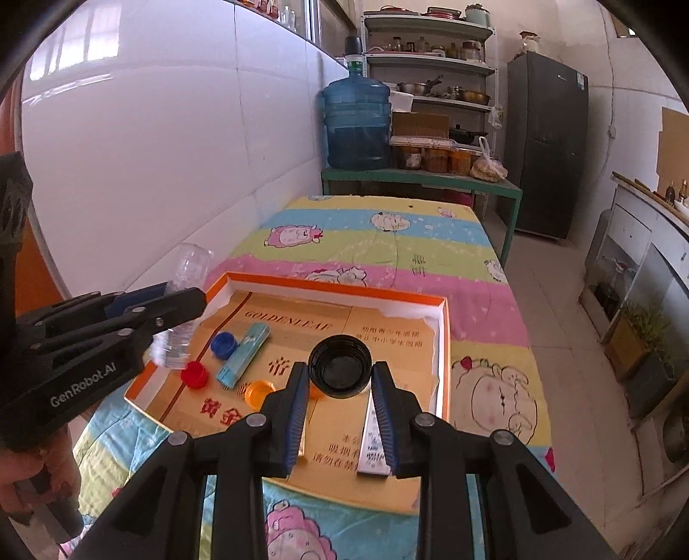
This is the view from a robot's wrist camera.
1. Which one is closer to the lens, the spot at pixel (441, 210) or the spot at pixel (432, 325), in this image?
A: the spot at pixel (432, 325)
B: the spot at pixel (441, 210)
A
2. i need the depth for the spot at pixel (373, 122)
A: 173.4 cm
B: 85.5 cm
B
3. please estimate depth for the spot at pixel (351, 241)
A: 47.9 cm
B: 88.1 cm
A
4. How far away does the spot at pixel (339, 474) sit from the point where this was shot?
A: 28.6 cm
B: 17.9 cm
C: 45.6 cm
D: 72.7 cm
B
